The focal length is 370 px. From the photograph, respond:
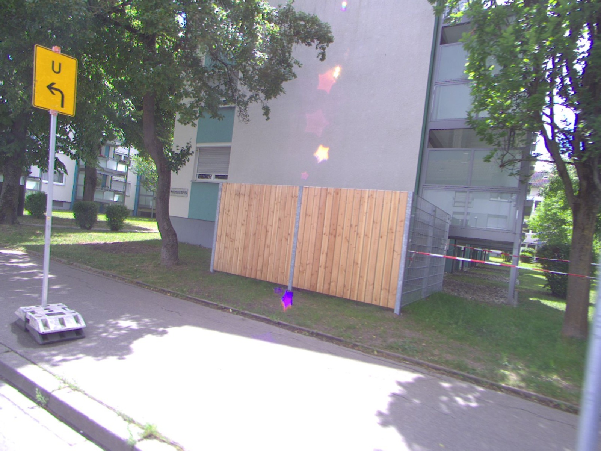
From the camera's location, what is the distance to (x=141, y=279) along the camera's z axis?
7.02 metres

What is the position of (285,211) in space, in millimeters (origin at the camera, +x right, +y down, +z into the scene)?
(-304, -259, 7286)

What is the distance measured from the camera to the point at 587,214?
5740 millimetres

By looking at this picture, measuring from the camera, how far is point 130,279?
6.90 meters

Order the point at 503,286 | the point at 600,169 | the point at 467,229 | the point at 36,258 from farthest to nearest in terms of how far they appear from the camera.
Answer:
the point at 503,286 → the point at 467,229 → the point at 36,258 → the point at 600,169

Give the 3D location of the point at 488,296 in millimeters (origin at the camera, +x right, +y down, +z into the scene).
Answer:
(4933, 1797, 9812)

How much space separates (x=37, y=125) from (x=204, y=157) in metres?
5.59

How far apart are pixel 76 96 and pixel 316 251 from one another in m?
4.35

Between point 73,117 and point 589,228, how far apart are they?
7.20 metres

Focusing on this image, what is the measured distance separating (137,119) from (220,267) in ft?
11.5

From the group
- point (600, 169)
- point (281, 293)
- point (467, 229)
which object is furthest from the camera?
point (467, 229)

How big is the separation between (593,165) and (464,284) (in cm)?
713

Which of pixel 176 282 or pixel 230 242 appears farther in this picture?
pixel 230 242

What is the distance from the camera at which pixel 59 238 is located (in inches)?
450

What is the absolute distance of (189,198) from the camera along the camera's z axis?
14.0 metres

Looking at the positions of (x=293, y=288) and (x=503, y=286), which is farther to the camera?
(x=503, y=286)

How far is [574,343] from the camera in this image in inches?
215

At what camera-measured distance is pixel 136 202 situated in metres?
37.6

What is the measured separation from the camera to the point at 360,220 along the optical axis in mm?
6468

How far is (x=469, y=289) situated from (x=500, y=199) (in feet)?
9.53

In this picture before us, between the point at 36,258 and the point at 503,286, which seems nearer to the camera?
the point at 36,258

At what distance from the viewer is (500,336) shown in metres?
5.50

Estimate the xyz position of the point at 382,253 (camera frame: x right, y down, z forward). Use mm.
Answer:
(1369, 457, 6262)
